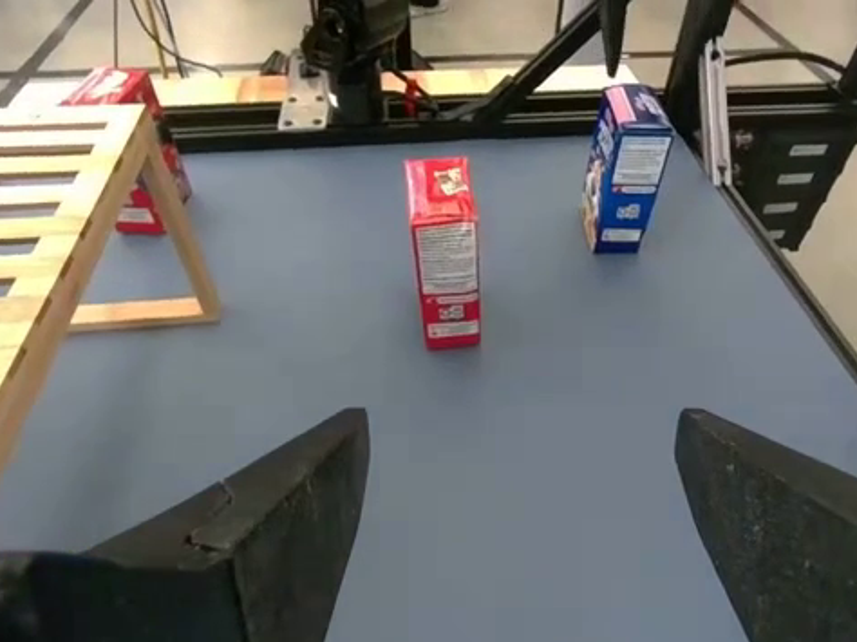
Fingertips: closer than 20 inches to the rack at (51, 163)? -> Yes
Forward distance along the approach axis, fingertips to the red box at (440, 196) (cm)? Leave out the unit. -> 27.2
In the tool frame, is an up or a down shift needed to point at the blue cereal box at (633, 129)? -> up
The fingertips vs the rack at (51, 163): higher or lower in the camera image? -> Lower
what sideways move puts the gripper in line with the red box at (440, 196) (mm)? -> 30 to the left
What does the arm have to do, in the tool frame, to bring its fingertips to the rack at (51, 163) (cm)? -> 22.6 to the left, 3.5 up, 21.0 forward
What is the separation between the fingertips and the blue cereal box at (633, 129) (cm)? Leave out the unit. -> 37.9
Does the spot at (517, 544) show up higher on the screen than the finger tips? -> No
